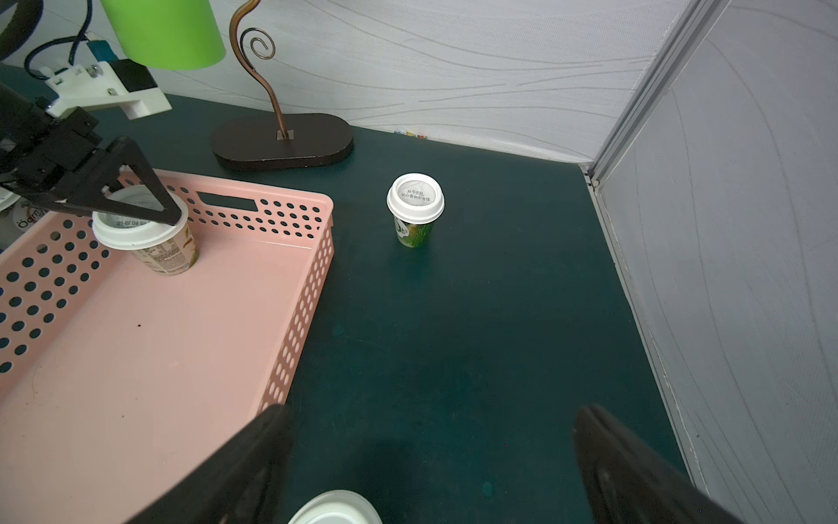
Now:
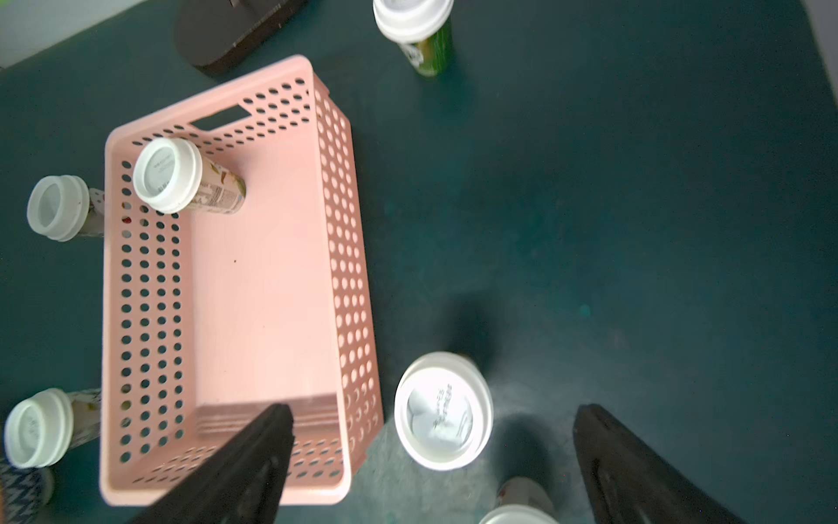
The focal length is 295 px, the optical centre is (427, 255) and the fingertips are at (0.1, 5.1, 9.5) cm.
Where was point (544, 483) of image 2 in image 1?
out of view
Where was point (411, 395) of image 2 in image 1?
out of view
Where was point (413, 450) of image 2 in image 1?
out of view
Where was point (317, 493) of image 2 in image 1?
out of view
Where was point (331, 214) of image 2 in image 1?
[293, 318]
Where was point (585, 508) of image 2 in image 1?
out of view
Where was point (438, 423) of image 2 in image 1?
out of view
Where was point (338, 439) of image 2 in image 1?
out of view
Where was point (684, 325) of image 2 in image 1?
out of view
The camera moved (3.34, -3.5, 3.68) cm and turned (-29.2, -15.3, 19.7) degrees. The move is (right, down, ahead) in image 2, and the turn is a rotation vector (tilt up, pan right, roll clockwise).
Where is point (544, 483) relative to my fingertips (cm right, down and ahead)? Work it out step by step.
Match in image 1: out of view, so can't triangulate
Depth by eye ≈ 24.9 cm
Right of the camera ≈ 9.9 cm
Down from the camera ≈ 18.0 cm
From the fingertips = (right, down, depth) - fingertips = (9.9, 18.0, 24.9) - (0.1, 5.1, 9.5) = (9.8, 12.9, 15.4) cm
Between the fingers? no
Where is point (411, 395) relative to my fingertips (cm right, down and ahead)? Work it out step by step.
Match in image 1: out of view, so can't triangulate
Depth by eye ≈ 21.2 cm
Right of the camera ≈ -1.2 cm
Down from the camera ≈ 9.4 cm
From the fingertips = (right, down, depth) - fingertips = (-1.2, 9.4, 21.2) - (0.1, 5.1, 9.5) = (-1.3, 4.3, 11.7) cm
Between the fingers? no
